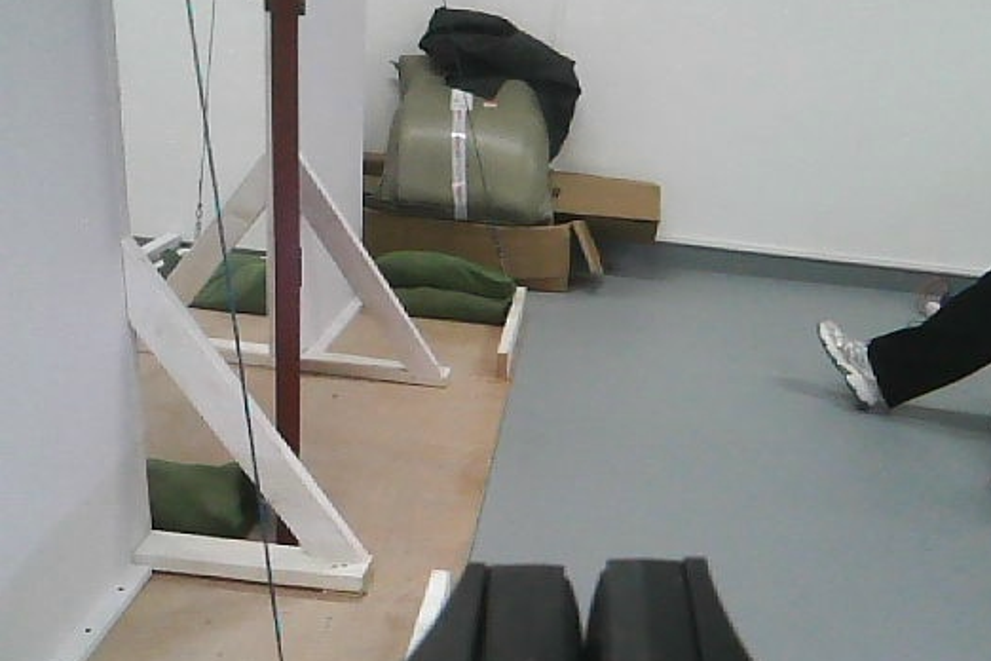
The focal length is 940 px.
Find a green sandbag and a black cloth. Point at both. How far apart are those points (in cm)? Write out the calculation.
Green sandbag: pixel (207, 500), depth ≈ 167.8 cm
Black cloth: pixel (477, 48), depth ≈ 334.1 cm
Gap across the image ≈ 143.2 cm
Depth gap = 334.1 - 167.8 = 166.3 cm
Distance = √(gap across the image² + depth gap²) = √(143.2² + 166.3²) = 219.5 cm
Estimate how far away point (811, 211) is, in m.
3.87
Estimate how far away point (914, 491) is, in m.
2.26
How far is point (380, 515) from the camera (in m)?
1.85
